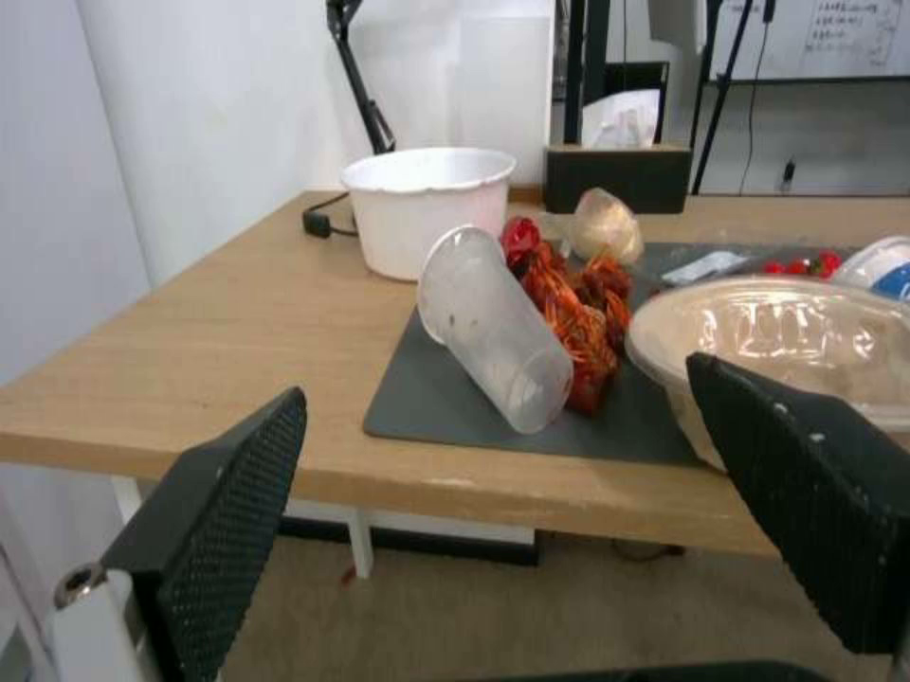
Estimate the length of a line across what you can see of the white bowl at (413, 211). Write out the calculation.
Real size ≈ 18.2 cm
Edges: (357, 228), (506, 184)
Size in the image = √((506 - 357)² + (228 - 184)²) = 155 px
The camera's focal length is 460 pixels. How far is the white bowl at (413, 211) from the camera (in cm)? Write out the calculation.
Distance = focal length · real size / size in the image = 460 · 18.2 / 155 = 54.0 cm
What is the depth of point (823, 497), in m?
0.07
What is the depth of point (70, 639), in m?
0.06
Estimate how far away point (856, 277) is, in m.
0.34
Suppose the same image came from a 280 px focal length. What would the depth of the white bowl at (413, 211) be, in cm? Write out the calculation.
Distance = focal length · real size / size in the image = 280 · 18.2 / 155 = 32.9 cm
